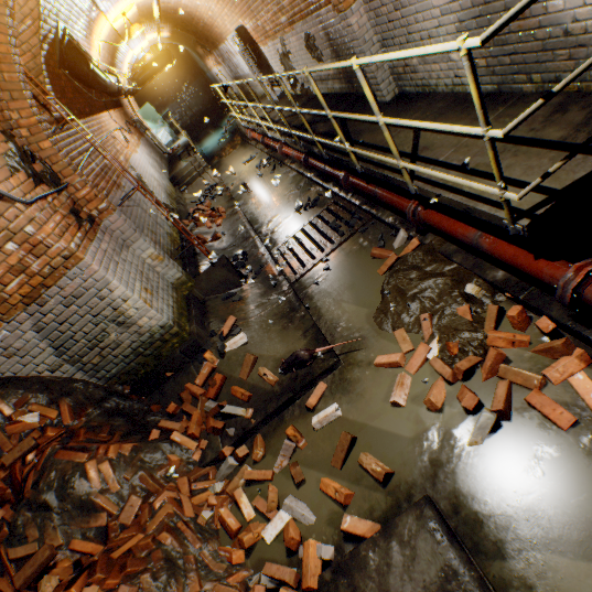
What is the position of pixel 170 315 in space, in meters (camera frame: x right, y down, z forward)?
(-1.68, 0.29, 4.84)

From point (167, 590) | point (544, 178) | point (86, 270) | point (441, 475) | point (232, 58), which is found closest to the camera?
point (544, 178)

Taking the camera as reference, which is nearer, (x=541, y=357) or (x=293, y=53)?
(x=541, y=357)

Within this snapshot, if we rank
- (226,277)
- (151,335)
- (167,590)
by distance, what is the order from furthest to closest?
(226,277) > (151,335) > (167,590)

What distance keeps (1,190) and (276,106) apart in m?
4.41

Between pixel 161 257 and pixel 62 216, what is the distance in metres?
1.52

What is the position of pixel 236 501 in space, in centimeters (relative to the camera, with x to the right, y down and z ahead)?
(-60, 211, 354)

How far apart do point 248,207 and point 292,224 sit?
8.58 ft

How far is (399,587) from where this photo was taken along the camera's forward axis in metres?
2.16

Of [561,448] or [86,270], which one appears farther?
[86,270]

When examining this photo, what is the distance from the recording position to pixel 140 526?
3.30m

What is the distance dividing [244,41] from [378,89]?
6.30m

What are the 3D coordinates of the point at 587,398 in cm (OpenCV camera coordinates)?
(202, 72, 230)

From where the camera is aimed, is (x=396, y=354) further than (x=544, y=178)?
Yes

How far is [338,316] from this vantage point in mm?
4471

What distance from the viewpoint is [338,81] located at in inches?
277

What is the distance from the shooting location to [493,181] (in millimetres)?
2909

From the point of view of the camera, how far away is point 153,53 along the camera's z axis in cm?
2010

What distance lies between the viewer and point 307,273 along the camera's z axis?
5.58 meters

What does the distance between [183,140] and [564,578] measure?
67.6 ft

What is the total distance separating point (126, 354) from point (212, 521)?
2375 millimetres

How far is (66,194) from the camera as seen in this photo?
4.59 metres

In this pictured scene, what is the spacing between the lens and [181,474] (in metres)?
3.90
